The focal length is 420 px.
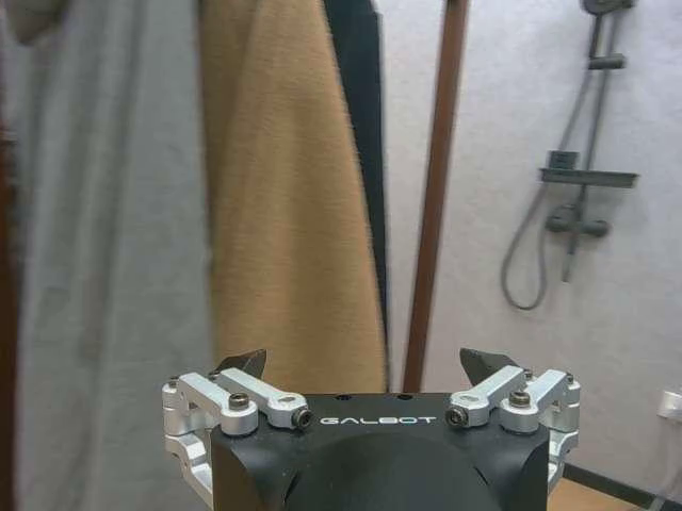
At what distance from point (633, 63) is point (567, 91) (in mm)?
192

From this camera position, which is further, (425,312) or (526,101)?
(526,101)

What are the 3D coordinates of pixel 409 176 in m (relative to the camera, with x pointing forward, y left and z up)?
(1.723, -0.274, 0.351)

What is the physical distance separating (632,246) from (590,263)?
132 mm

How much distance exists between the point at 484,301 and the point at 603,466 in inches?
27.75

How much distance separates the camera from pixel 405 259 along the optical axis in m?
1.740

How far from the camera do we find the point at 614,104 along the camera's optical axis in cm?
136.1

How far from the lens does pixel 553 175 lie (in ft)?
4.445

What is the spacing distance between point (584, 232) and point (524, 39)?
705 millimetres

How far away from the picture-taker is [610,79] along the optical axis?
1.360 meters

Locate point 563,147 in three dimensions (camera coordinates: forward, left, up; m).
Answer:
(1.438, -0.757, 0.394)

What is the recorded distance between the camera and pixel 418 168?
1692 mm

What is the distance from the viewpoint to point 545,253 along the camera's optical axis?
1508mm

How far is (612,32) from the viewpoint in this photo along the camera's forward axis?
1.315 metres

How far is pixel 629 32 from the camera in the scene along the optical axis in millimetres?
1322

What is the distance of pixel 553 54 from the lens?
1.428 meters

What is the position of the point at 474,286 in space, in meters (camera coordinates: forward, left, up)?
(1.644, -0.515, -0.097)

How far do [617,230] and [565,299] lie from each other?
11.31 inches

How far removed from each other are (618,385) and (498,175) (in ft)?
2.777

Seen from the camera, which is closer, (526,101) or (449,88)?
(449,88)
